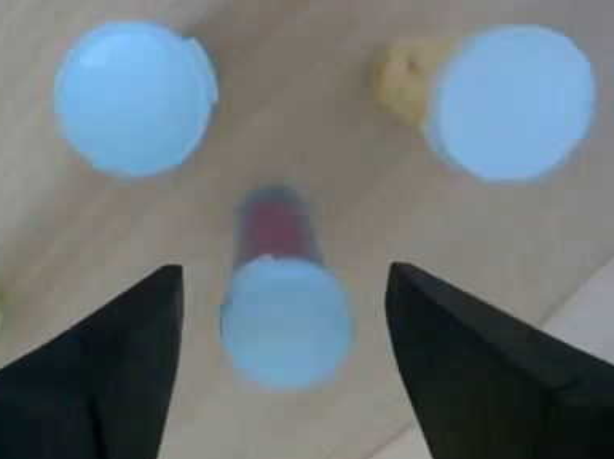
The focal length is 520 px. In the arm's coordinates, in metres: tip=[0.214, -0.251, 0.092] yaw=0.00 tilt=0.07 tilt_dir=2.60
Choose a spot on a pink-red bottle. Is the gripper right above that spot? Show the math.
Pink-red bottle: pixel (281, 309)
Going straight down, the gripper lands at: (287, 286)
Error right in the picture ≈ -0.001 m
Error up in the picture ≈ 0.001 m
Picture right, in the arm's axes = (cos(yaw), sin(yaw)) = (cos(0.00), sin(0.00)) = (1.000, 0.000)
Picture up, in the arm's axes = (-sin(yaw), cos(yaw)) = (0.000, 1.000)
Move = error right × picture right + error up × picture up = -0.001 × (1.000, 0.000) + 0.001 × (0.000, 1.000) = (-0.001, 0.001) m
Goal = tip + move = (0.214, -0.251) + (-0.001, 0.001) = (0.213, -0.250) m
Distance to move = √((-0.001)² + 0.001²) = 0.001 m
Lined up (within 0.02 m)? 0.001 < 0.02, so yes
